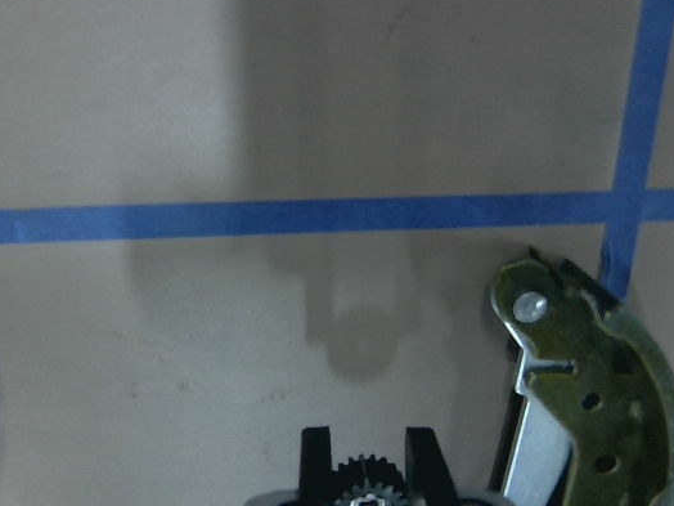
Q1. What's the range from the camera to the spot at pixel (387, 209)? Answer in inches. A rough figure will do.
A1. Approximately 7 inches.

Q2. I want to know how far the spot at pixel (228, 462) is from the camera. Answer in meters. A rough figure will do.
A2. Approximately 0.20 meters.

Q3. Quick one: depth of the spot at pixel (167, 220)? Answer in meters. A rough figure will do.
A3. Approximately 0.16 meters.

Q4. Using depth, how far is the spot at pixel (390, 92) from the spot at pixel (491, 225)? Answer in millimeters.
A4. Approximately 50 millimeters.

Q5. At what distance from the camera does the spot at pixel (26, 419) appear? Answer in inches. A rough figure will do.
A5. Approximately 7 inches.

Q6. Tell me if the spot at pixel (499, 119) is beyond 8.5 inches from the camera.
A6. Nope.

